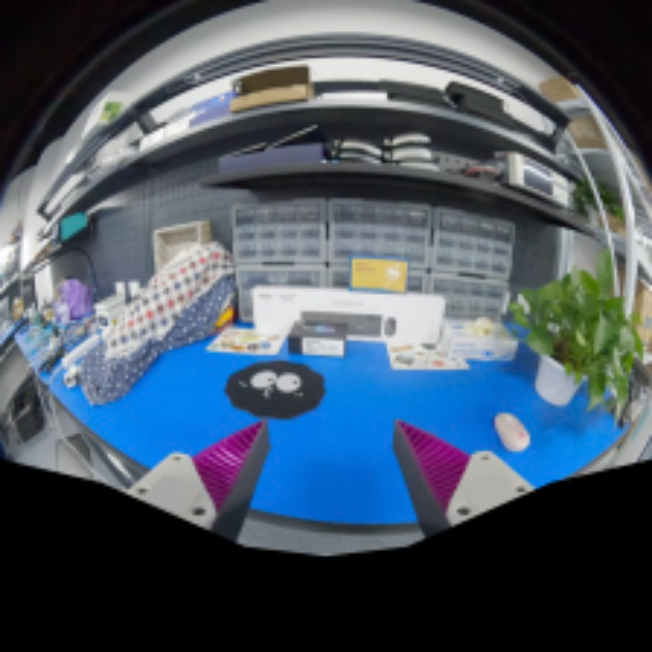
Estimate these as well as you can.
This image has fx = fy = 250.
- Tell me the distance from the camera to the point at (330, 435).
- 398mm.
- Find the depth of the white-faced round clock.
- I'd need a view that shows the white-faced round clock, and this one doesn't.
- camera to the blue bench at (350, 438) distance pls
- 393mm.
